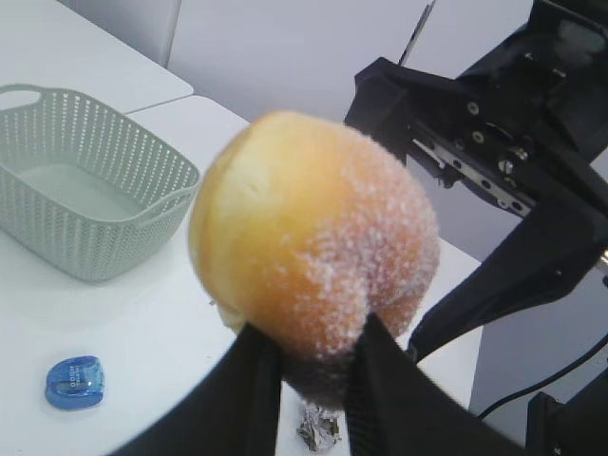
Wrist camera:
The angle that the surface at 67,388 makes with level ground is 14 deg.
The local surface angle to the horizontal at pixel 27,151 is 65 deg.
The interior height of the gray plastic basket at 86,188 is 9.0 cm.
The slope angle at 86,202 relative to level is 1 deg.
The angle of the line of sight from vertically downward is 55 deg.
